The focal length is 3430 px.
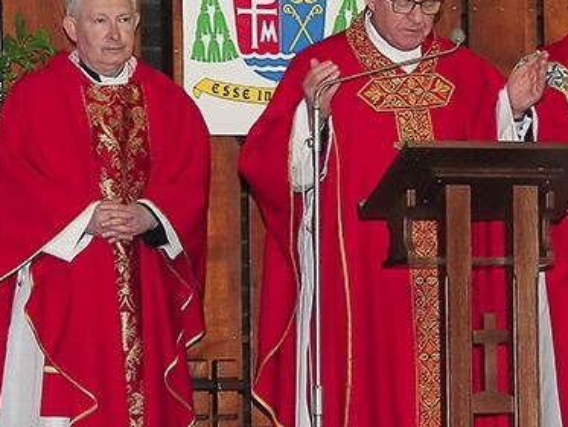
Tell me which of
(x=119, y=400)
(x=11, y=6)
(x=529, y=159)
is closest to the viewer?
(x=529, y=159)

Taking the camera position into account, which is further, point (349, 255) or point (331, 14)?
point (331, 14)

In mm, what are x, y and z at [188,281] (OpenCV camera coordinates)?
(-335, 237, 11976)

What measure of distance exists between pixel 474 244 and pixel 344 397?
2.28ft

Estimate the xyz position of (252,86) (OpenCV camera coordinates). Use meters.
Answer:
(-0.13, -0.52, 14.03)

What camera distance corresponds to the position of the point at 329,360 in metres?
11.5

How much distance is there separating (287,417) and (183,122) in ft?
3.59

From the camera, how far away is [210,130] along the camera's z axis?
1391 centimetres

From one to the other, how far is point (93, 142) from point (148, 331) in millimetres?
675

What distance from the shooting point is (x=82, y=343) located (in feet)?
37.5

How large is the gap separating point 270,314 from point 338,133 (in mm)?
757

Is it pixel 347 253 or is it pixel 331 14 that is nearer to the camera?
pixel 347 253

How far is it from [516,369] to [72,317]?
228cm

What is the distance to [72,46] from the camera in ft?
46.1

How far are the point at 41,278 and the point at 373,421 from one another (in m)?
1.21

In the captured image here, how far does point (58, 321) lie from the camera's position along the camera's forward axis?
11.4 m

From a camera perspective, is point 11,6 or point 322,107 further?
point 11,6

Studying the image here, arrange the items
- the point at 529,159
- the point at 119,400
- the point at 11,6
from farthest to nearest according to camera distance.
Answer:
1. the point at 11,6
2. the point at 119,400
3. the point at 529,159

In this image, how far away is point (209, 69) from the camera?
1397 cm

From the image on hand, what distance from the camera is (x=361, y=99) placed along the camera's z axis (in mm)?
11807

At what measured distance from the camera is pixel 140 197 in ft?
38.2

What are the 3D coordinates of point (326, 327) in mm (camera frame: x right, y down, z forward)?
(144, 384, 11593)

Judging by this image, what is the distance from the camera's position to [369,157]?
11.7 meters
